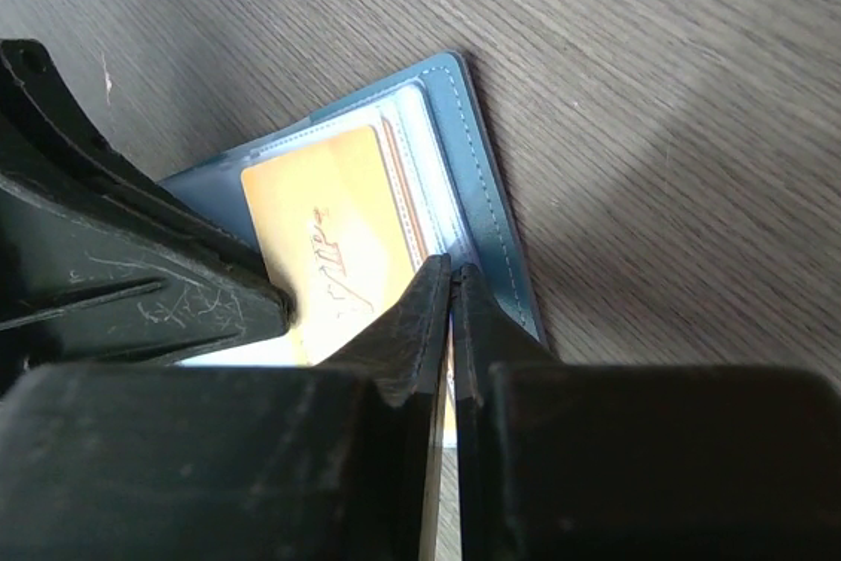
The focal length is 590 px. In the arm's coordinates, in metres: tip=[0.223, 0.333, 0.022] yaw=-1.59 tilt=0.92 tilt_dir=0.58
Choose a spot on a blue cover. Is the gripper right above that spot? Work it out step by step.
Blue cover: pixel (209, 188)
Where the gripper would land: (449, 273)
Offset right in the image ≈ -0.095 m
Offset up in the image ≈ 0.015 m
Image right, in the arm's axes = (cos(yaw), sin(yaw)) = (cos(-1.59), sin(-1.59)) = (-0.019, -1.000)
Image up, in the arm's axes = (-sin(yaw), cos(yaw)) = (1.000, -0.019)
Move = offset right × image right + offset up × image up = -0.095 × (-0.019, -1.000) + 0.015 × (1.000, -0.019) = (0.017, 0.095) m
New position = tip + move = (0.223, 0.333) + (0.017, 0.095) = (0.240, 0.428) m
Length of the move = √(0.017² + 0.095²) = 0.097 m
Lined up (within 0.02 m)? 0.097 ≥ 0.02, so no
